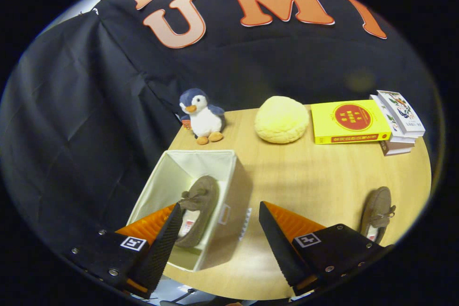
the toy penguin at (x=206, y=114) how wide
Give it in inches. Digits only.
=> 4.7
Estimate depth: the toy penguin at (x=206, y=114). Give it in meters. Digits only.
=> 0.533
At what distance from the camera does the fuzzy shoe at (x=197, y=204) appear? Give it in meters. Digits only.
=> 0.359
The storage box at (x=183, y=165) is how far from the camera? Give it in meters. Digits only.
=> 0.392
